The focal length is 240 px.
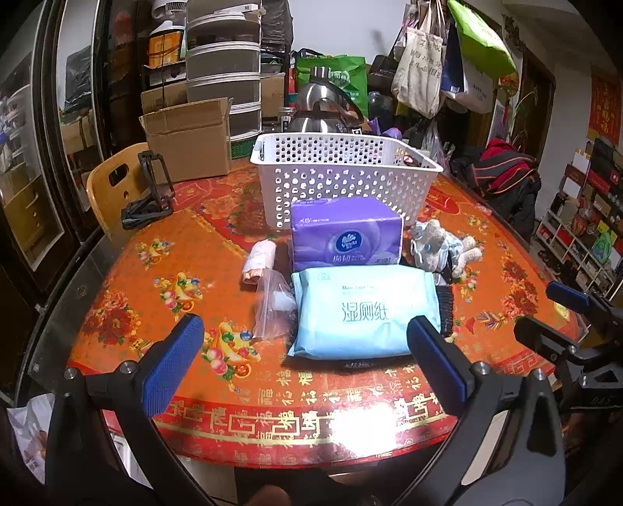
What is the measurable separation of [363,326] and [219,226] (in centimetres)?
30.5

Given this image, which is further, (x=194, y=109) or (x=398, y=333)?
(x=194, y=109)

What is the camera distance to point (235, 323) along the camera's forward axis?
251 millimetres

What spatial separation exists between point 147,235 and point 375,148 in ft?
1.66

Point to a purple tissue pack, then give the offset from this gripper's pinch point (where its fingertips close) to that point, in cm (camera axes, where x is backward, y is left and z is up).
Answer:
[346,238], offset (-11.2, -4.3, 4.4)

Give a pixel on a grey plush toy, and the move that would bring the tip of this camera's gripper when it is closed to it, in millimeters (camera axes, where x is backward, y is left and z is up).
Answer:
(436, 247), offset (-136, -163, 34)

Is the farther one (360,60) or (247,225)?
(360,60)

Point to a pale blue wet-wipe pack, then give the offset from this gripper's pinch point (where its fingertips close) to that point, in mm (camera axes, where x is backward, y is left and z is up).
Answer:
[364,313], offset (-72, -53, -24)

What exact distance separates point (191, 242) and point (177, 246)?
0.02 metres

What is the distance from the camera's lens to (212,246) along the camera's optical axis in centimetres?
35.6

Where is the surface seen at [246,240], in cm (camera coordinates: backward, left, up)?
(-37.1, 9.2, 1.1)

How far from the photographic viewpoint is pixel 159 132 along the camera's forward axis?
0.46m

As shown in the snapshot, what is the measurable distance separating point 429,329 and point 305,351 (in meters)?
0.13

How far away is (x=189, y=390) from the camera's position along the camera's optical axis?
182mm

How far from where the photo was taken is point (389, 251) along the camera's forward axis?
0.25 m

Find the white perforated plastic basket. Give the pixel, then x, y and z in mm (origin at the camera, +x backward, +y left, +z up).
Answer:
(342, 174), at (-316, -52, 99)

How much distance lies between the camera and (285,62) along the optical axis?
2.962ft

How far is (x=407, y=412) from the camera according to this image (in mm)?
172

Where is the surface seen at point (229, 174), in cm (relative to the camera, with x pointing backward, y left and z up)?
(-58.9, 19.8, 19.0)

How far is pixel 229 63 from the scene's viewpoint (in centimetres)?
50.4

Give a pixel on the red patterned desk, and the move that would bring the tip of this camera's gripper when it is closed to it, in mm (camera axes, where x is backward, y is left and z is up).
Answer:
[155, 249], offset (-213, 245, 30)

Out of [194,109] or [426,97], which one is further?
[426,97]
